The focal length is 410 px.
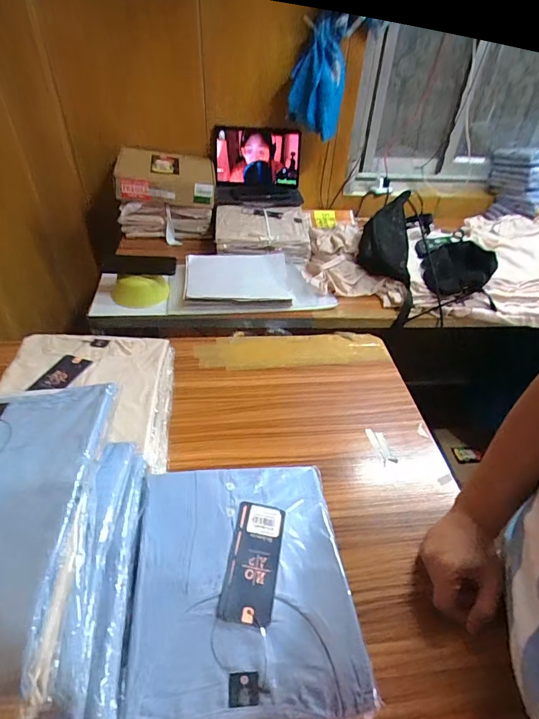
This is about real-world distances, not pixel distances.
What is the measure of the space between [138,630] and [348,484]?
35.2cm

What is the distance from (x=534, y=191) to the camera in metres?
1.286

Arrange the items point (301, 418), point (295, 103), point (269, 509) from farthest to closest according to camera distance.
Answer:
point (295, 103)
point (301, 418)
point (269, 509)

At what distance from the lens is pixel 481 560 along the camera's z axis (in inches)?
18.83

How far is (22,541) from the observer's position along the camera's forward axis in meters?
0.282

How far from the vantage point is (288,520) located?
46.1cm

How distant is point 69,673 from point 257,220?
3.434 ft

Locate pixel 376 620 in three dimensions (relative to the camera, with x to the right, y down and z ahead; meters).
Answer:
(0.126, 0.309, 0.480)

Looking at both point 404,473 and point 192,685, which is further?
point 404,473

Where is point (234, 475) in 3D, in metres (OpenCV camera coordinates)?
(-0.044, 0.143, 0.502)

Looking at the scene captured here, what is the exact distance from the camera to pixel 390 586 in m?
0.510

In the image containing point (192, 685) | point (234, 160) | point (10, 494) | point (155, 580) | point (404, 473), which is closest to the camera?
point (10, 494)

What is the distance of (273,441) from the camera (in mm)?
675

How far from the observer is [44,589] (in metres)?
0.264

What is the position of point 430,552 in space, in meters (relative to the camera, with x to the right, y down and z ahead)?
(0.197, 0.236, 0.496)

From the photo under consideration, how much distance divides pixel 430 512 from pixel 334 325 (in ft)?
1.660

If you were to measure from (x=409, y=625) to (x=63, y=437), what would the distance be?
17.36 inches

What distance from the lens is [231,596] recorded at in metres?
0.391

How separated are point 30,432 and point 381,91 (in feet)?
4.632

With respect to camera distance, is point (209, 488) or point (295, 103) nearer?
point (209, 488)

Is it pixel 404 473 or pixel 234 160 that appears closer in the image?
pixel 404 473

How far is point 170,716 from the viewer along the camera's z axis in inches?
12.92

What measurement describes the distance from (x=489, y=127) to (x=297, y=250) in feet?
3.301
